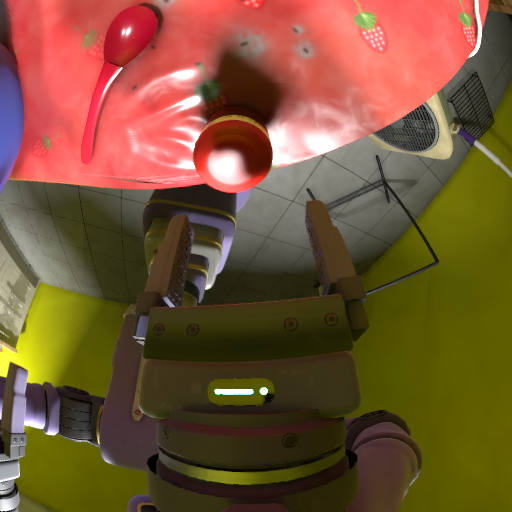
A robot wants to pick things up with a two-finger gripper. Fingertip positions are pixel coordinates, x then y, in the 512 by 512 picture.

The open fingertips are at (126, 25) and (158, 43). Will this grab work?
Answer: No

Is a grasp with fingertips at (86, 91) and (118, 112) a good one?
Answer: Yes

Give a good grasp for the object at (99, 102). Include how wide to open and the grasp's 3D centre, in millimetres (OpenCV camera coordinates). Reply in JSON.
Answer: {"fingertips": [[91, 85], [118, 101]], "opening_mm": 37, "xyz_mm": [-140, -151, 130]}

